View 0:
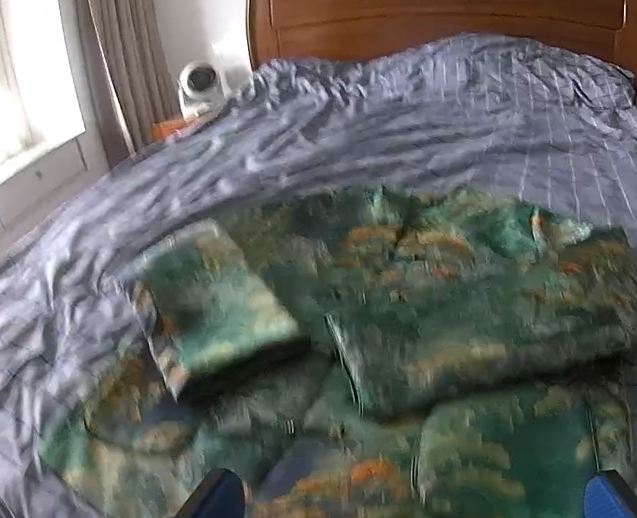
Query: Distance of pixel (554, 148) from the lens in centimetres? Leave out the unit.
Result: 90.7
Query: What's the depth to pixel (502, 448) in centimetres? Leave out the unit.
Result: 27.2
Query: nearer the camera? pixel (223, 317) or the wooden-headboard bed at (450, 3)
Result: pixel (223, 317)
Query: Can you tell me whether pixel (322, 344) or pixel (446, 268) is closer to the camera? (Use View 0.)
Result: pixel (322, 344)
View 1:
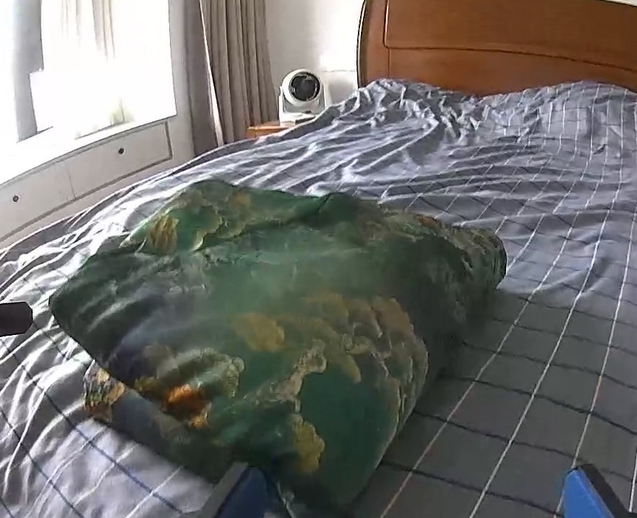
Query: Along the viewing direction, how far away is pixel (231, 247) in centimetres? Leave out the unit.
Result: 35.2
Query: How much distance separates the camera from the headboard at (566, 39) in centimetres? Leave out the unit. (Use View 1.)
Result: 143.7
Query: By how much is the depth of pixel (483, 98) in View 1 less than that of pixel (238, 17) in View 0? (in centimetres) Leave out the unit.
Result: 59.5
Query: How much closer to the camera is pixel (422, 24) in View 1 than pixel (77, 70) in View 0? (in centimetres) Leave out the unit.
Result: 30.0
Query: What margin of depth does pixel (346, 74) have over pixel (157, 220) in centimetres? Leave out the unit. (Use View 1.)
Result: 188.4
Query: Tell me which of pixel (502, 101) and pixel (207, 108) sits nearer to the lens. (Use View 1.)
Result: pixel (502, 101)
